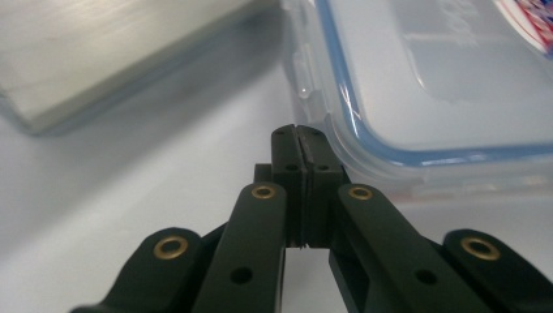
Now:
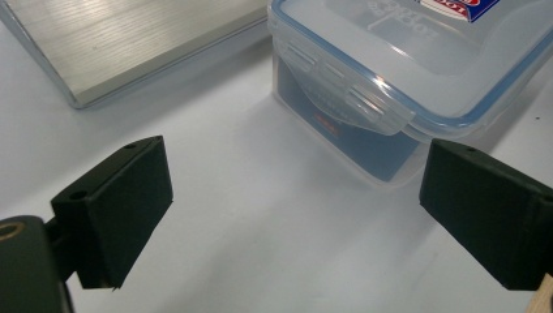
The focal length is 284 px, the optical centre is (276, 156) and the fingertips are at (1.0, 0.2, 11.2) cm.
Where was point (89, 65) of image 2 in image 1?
[45, 69]
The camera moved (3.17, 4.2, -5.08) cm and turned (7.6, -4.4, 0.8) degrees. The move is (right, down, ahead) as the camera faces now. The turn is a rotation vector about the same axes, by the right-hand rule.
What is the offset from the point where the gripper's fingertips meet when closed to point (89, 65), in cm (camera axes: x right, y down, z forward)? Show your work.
Same point in image 1: (45, 69)
Lens distortion: small
Corrected for the turn = (45, 69) rotated by (-7.6, 4.4, -0.8) degrees = (84, 115)
Shift in y = 115 − 65 = 50 px
Pixels from centre = 115 − 156 = -41 px
Depth = (focal length × move down − pixels from centre × move ahead) ÷ shift = (284 × 4.2 − (-41) × (-5.08)) ÷ 50 = (1192.8 − 208.28) ÷ 50 = 984.52 ÷ 50 = 19.7 cm
Right of the camera ≈ -13.2 cm
Down from the camera ≈ -6.3 cm
From the fingertips = (right, down, depth) − fingertips = (-13.2, -6.3, 19.7) − (1.0, 0.2, 11.2) = (-14.2, -6.5, 8.5) cm
Would closing now pinch that exact spot? no
